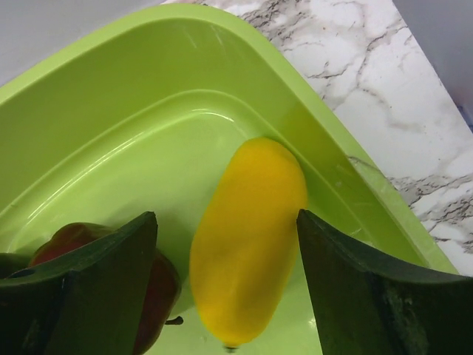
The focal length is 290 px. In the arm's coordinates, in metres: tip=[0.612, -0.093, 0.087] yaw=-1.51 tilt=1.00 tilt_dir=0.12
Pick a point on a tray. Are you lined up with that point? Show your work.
Tray: pixel (325, 148)
Going straight down, the gripper lands at: (227, 217)
Gap right in the picture ~ 0.051 m
Gap up in the picture ~ 0.034 m
Picture right, in the arm's axes = (cos(yaw), sin(yaw)) = (cos(-1.51), sin(-1.51)) = (0.061, -0.998)
Picture up, in the arm's axes = (-sin(yaw), cos(yaw)) = (0.998, 0.061)
Move = gap right * picture right + gap up * picture up = 0.051 * (0.061, -0.998) + 0.034 * (0.998, 0.061) = (0.037, -0.049) m
Goal = tip + move = (0.612, -0.093) + (0.037, -0.049) = (0.649, -0.142) m
Length of the move = sqrt(0.037**2 + (-0.049)**2) = 0.061 m
Lined up (within 0.02 m)? 0.061 >= 0.02, so no
